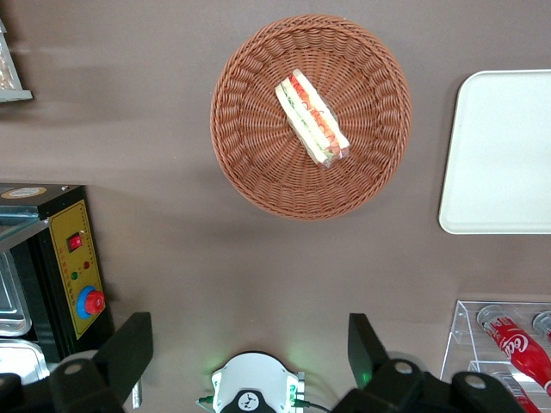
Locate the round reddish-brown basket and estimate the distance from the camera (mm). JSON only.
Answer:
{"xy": [258, 163], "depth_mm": 556}

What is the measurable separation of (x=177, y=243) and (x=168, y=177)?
5.00 inches

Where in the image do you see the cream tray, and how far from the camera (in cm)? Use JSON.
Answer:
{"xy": [499, 155], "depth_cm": 54.1}

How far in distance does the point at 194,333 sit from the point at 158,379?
6.41 inches

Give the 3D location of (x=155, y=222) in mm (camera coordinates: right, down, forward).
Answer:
(-226, 21, 616)

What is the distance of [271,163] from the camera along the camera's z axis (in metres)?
0.554

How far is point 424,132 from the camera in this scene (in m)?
0.535

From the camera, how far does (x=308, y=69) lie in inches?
19.71

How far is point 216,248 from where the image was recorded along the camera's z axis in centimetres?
62.8

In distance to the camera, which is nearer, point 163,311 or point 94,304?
point 94,304

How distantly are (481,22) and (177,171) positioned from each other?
0.519m

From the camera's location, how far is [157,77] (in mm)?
526

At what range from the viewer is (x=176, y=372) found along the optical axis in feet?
2.438

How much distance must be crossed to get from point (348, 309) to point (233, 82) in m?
0.468

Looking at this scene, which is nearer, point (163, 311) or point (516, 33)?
point (516, 33)

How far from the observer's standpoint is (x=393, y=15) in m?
0.480

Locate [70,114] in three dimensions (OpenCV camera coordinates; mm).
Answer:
(-347, -161, 554)

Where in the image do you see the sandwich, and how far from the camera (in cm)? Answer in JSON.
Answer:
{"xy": [312, 119], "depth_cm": 44.6}

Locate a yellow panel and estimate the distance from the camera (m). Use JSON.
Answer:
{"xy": [73, 267], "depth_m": 0.565}

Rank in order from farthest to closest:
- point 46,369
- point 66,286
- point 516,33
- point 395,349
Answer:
1. point 395,349
2. point 46,369
3. point 66,286
4. point 516,33

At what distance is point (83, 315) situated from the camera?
591 millimetres
